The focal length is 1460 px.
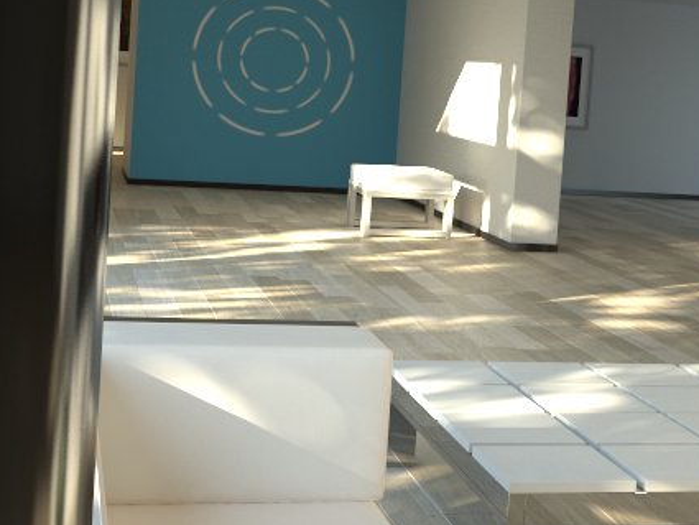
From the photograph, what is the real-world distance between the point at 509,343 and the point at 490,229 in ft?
12.1

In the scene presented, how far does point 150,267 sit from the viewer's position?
7.86 metres

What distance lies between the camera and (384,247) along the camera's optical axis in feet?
30.4

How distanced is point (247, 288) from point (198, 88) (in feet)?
17.5

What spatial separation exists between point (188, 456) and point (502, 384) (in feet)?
5.28

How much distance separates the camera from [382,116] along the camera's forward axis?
501 inches

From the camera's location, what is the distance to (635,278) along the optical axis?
8.55m

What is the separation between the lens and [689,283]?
8.48m

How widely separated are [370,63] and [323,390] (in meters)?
10.2

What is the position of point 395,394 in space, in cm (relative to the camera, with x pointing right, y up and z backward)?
(13, -37, -415)

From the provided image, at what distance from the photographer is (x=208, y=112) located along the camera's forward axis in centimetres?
1242

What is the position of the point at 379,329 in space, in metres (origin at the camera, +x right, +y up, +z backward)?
(0.13, -0.29, -6.44)

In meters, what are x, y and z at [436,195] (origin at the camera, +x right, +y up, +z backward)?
(0.59, 0.46, -9.88)

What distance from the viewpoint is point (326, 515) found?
2.60 metres

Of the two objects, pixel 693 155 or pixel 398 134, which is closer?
pixel 398 134

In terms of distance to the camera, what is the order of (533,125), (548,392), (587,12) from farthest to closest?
(587,12), (533,125), (548,392)

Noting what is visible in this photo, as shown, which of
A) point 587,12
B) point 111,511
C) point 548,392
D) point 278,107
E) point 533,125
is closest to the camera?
point 111,511

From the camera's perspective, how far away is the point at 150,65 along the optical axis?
483 inches

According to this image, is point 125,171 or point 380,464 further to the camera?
point 125,171

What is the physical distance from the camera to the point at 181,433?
2.60 m

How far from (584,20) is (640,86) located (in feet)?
2.90

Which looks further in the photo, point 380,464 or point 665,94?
point 665,94

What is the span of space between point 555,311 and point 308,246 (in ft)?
7.68
